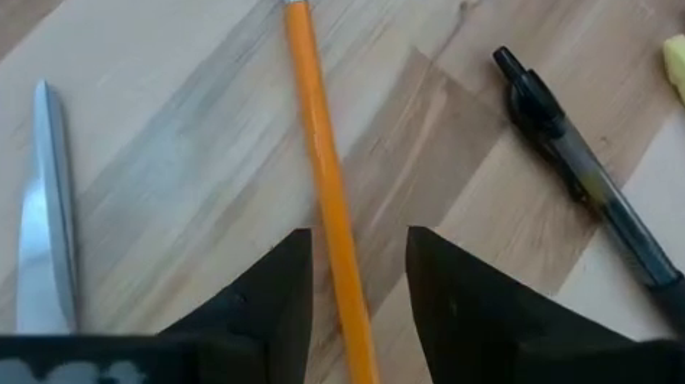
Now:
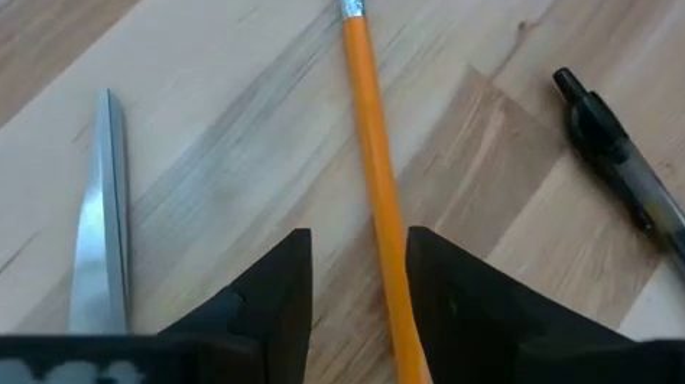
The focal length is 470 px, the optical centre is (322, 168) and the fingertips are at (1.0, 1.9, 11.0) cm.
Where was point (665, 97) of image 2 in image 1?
[600, 73]
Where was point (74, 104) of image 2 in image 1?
[12, 96]
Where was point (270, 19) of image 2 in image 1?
[211, 5]
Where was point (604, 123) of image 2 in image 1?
[542, 100]
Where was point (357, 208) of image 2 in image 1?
[303, 191]
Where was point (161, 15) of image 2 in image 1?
[98, 3]
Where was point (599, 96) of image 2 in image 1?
[536, 74]
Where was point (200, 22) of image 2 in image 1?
[139, 9]
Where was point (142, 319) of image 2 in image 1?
[92, 312]
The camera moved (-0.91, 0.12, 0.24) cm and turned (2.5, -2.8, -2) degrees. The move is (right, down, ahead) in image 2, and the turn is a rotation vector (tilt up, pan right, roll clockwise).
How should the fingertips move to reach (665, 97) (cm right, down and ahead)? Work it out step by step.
Match in image 1: (600, 73)
Lens distortion: small
With the camera's turn undone = (600, 73) rotated by (-2.5, 2.8, 2) degrees = (633, 102)
Shift in x = 633 − 665 = -32 px
Pixels from centre = 633 − 322 = 311 px
Depth = (focal length × move right − pixels from centre × move ahead) ÷ shift = (470 × (-0.91) − 311 × 0.24) ÷ (-32) = (-427.7 − 74.64) ÷ (-32) = -502.34 ÷ (-32) = 15.7 cm
Right of the camera = (x − centre x) × depth ÷ focal length = (665 − 322) × 15.7 ÷ 470 = 11.5 cm
Down from the camera = (y − centre y) × depth ÷ focal length = (97 − 168) × 15.7 ÷ 470 = -2.4 cm
From the fingertips = (right, down, depth) − fingertips = (11.5, -2.4, 15.7) − (1.0, 1.9, 11.0) = (10.5, -4.3, 4.7) cm
Between the fingers? no
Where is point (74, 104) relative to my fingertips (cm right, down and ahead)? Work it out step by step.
Match in image 1: (12, 96)
Lens distortion: small
With the camera's turn undone = (12, 96) rotated by (-2.5, 2.8, 2) degrees = (48, 109)
Shift in x = 48 − 74 = -26 px
Pixels from centre = 48 − 322 = -274 px
Depth = (focal length × move right − pixels from centre × move ahead) ÷ shift = (470 × (-0.91) − (-274) × 0.24) ÷ (-26) = (-427.7 − (-65.76)) ÷ (-26) = -361.94 ÷ (-26) = 13.9 cm
Right of the camera = (x − centre x) × depth ÷ focal length = (74 − 322) × 13.9 ÷ 470 = -7.3 cm
Down from the camera = (y − centre y) × depth ÷ focal length = (104 − 168) × 13.9 ÷ 470 = -1.9 cm
From the fingertips = (right, down, depth) − fingertips = (-7.3, -1.9, 13.9) − (1.0, 1.9, 11.0) = (-8.3, -3.8, 2.9) cm
Between the fingers? no
